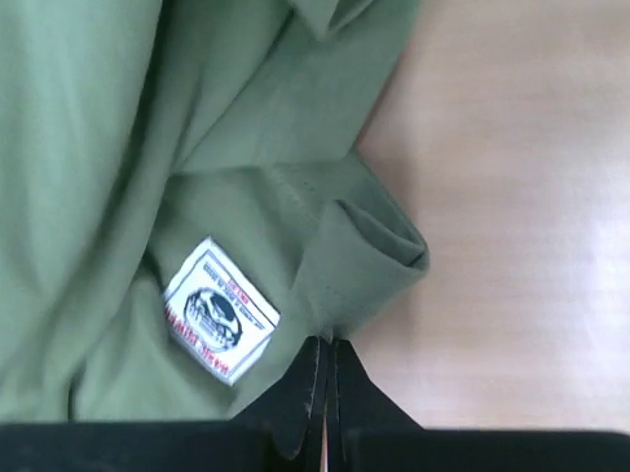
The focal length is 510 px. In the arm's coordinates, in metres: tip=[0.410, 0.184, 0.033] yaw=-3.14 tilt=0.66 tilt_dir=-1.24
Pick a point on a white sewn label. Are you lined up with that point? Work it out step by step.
White sewn label: pixel (219, 314)
Where the gripper would land, going straight down: (342, 329)
Offset right in the picture ~ -0.038 m
Offset up in the picture ~ 0.005 m
Picture right, in the arm's axes = (cos(yaw), sin(yaw)) = (cos(-3.14), sin(-3.14)) = (-1.000, -0.002)
Picture up, in the arm's axes = (-sin(yaw), cos(yaw)) = (0.002, -1.000)
Move = offset right * picture right + offset up * picture up = -0.038 * (-1.000, -0.002) + 0.005 * (0.002, -1.000) = (0.038, -0.005) m
New position = tip + move = (0.410, 0.184) + (0.038, -0.005) = (0.448, 0.179) m
Distance to move = sqrt(0.038**2 + (-0.005)**2) = 0.038 m
Lined up (within 0.02 m)? 0.038 >= 0.02, so no
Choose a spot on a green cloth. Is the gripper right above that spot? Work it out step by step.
Green cloth: pixel (111, 122)
Where the gripper would land, going straight down: (342, 329)
Offset right in the picture ~ -0.051 m
Offset up in the picture ~ 0.063 m
Picture right, in the arm's axes = (cos(yaw), sin(yaw)) = (cos(-3.14), sin(-3.14)) = (-1.000, -0.002)
Picture up, in the arm's axes = (-sin(yaw), cos(yaw)) = (0.002, -1.000)
Move = offset right * picture right + offset up * picture up = -0.051 * (-1.000, -0.002) + 0.063 * (0.002, -1.000) = (0.051, -0.063) m
New position = tip + move = (0.410, 0.184) + (0.051, -0.063) = (0.461, 0.121) m
Distance to move = sqrt(0.051**2 + (-0.063)**2) = 0.081 m
Lined up (within 0.02 m)? 0.081 >= 0.02, so no
